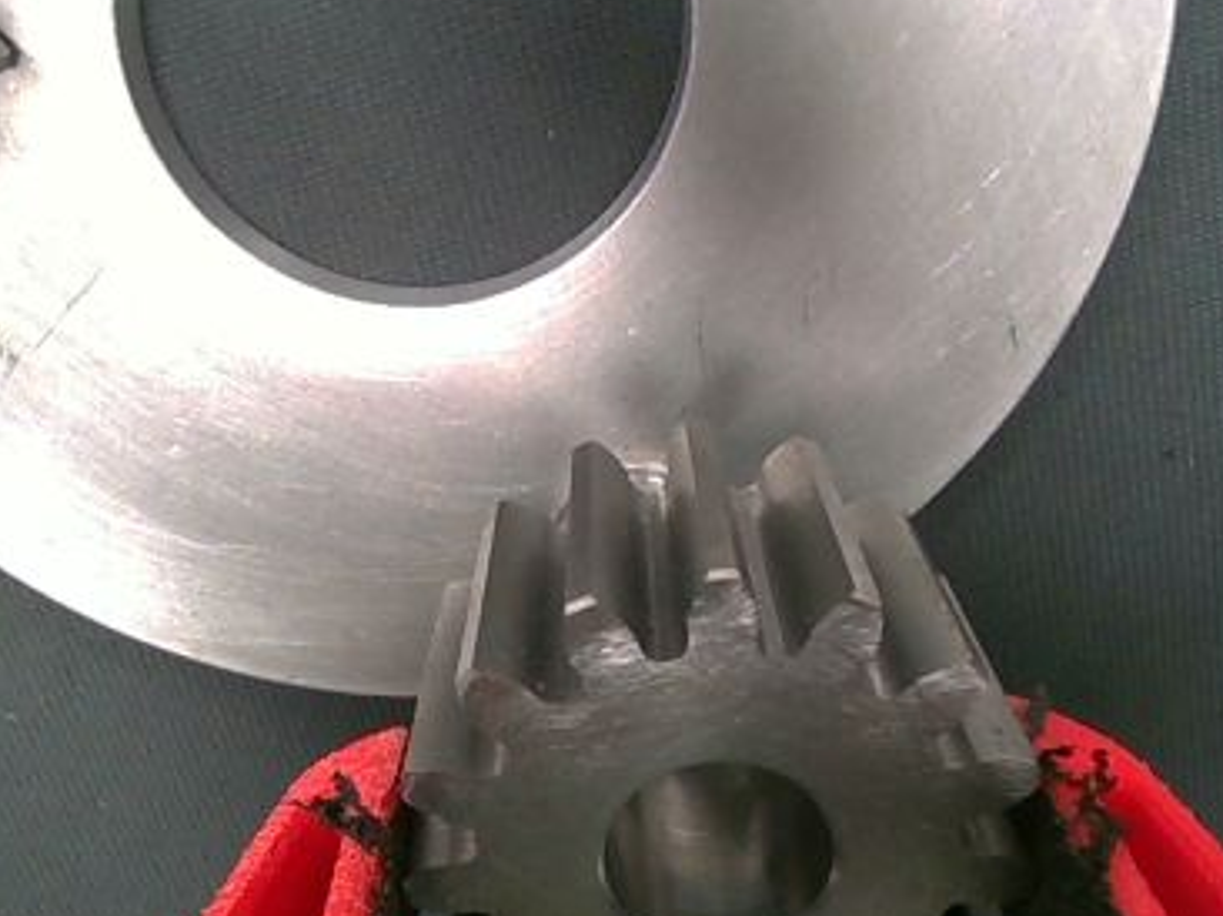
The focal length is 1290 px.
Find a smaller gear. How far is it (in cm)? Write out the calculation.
Location: (696, 660)
Endpoints: (412, 758), (1034, 758)
Size in the image = 1034 - 412 = 622 px
Physical size ~ 3.8 cm
Distance = focal length * physical size / size in the image = 1290 * 3.8 / 622 = 7.9 cm
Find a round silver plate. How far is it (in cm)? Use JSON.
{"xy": [245, 459], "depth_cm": 12.7}
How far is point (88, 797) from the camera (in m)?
0.149
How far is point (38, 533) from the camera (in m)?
0.129
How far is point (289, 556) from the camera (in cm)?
13.1
